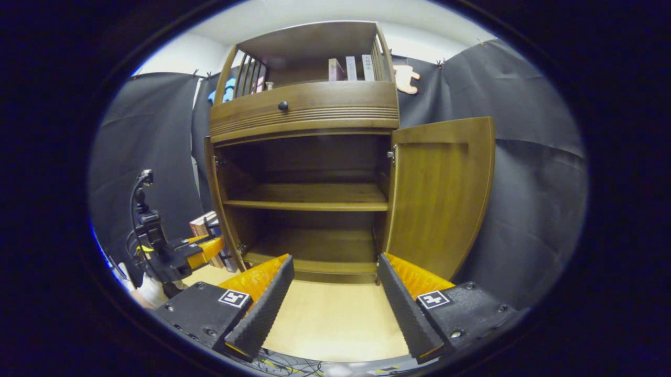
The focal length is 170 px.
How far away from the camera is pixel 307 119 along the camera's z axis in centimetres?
37.4

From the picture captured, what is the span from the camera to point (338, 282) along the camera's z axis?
586 mm

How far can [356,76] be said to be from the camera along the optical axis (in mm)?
479

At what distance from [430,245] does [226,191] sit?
1.997 ft

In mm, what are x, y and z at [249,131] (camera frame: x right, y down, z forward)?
(-240, -191, 384)

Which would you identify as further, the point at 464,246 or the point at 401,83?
the point at 401,83

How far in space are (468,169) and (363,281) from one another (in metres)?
0.621

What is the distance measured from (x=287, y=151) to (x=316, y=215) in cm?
39.3

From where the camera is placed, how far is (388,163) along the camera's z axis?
447 mm

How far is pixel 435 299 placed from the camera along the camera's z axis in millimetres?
62

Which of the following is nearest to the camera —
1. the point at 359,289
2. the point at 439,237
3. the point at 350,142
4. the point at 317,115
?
the point at 439,237

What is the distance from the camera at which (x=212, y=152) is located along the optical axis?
1.295 ft

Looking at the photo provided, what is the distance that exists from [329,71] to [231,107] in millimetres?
390

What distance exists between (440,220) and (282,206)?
15.66 inches

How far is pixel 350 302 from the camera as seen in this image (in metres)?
0.476

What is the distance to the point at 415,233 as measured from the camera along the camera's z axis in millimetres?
308

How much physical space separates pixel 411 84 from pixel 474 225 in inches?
42.66

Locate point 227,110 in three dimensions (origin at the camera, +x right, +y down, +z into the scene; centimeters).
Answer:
(-33.0, -28.0, 36.4)

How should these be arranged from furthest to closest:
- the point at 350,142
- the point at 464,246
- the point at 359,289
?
the point at 350,142, the point at 359,289, the point at 464,246

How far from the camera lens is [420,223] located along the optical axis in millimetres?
288

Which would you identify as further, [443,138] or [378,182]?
[378,182]

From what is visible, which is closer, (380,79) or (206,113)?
(380,79)

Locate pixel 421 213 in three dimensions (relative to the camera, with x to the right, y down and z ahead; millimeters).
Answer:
(163, 46, 286)
